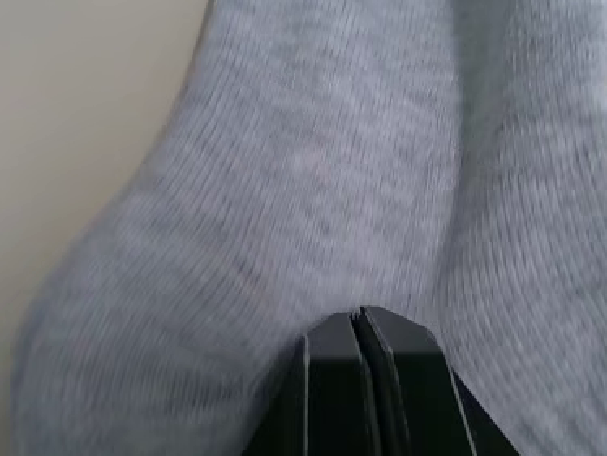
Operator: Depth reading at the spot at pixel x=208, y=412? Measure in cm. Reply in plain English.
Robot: Close to 8.2 centimetres.
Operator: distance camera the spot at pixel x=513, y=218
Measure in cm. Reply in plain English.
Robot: Close to 9.5 centimetres.
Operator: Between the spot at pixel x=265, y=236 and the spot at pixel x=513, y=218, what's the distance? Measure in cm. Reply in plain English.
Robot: Around 3.8 centimetres, point to point.
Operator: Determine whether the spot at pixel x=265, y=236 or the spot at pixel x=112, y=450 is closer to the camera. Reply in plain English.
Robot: Going with the spot at pixel x=112, y=450.
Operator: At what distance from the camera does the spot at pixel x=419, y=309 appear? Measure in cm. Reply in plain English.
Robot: The spot at pixel x=419, y=309 sits about 9.4 centimetres away.
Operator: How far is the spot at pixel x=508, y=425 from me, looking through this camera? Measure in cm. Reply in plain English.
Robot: Roughly 8.1 centimetres from the viewpoint.
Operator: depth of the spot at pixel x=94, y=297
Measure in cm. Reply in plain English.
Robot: The depth is 8.6 centimetres.
